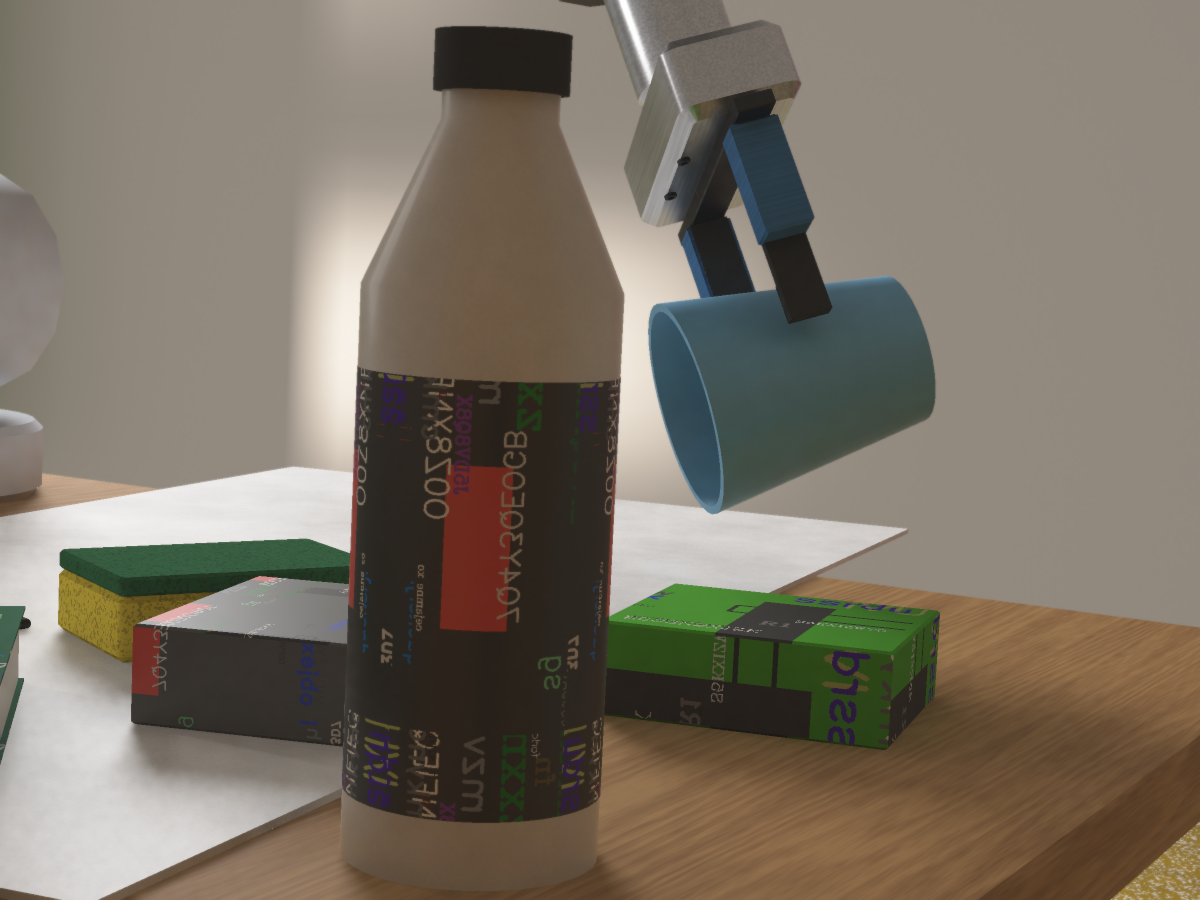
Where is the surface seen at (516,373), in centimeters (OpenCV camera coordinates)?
(-1.7, -1.6, 45.3)

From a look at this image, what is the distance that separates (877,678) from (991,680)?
4.58 inches

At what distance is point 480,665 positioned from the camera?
0.459m

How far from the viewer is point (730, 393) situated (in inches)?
29.96

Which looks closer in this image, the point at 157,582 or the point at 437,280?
the point at 437,280

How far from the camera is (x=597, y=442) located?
0.467 meters

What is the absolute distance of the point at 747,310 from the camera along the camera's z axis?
2.559 feet

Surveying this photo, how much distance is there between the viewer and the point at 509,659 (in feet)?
1.508

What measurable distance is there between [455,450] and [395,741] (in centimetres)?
6.5

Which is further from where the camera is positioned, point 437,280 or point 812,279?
point 812,279

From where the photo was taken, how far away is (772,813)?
1.761ft

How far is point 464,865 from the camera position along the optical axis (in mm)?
463

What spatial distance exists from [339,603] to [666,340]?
0.235 meters

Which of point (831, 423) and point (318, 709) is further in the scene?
point (831, 423)

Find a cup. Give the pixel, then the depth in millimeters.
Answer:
(785,383), 768 millimeters

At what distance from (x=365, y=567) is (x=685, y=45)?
14.13 inches

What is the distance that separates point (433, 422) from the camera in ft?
1.492

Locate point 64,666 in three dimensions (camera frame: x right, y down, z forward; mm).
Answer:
(-161, 65, 654)
